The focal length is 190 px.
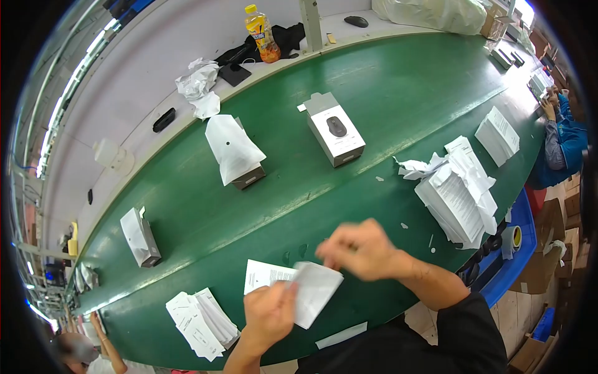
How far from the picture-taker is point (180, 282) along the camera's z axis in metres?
0.378

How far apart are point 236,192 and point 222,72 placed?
0.479m

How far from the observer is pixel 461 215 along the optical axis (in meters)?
0.254

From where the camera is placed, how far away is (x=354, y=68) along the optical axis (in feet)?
1.497

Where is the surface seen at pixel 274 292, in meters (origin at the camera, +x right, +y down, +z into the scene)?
(-0.035, 0.122, 0.218)

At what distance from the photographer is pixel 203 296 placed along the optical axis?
355mm

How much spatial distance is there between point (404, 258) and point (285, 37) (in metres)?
0.734

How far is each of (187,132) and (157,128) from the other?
0.175m

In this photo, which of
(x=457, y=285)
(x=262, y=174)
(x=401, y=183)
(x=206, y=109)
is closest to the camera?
(x=457, y=285)

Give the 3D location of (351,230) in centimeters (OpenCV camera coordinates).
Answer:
(6.0, 4.4, 23.0)

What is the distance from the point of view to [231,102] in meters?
0.485

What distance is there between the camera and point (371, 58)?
462 mm

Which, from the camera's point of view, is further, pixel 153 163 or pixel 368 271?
pixel 153 163

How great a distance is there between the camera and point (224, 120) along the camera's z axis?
355 millimetres

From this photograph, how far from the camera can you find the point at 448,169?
0.260 metres

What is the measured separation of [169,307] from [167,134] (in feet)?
1.752

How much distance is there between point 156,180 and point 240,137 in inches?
14.30

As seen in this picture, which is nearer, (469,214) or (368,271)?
(368,271)

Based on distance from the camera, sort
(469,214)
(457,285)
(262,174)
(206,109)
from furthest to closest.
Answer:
1. (206,109)
2. (262,174)
3. (469,214)
4. (457,285)

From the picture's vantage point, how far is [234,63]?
52.8 cm

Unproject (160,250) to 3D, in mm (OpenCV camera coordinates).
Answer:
(-403, 156, 415)

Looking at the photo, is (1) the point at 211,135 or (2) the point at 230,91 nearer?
(1) the point at 211,135

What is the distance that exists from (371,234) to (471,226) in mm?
224
